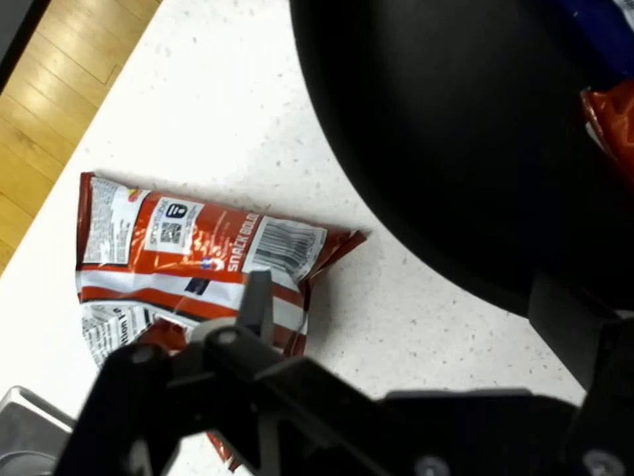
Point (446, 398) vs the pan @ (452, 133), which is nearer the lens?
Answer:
point (446, 398)
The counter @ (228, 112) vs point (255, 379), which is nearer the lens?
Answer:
point (255, 379)
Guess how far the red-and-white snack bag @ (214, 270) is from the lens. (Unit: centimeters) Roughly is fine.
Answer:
23
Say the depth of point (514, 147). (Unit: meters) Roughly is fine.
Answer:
0.23
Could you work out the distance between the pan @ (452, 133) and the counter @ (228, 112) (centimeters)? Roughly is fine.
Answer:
11
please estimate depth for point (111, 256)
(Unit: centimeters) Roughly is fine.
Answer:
25
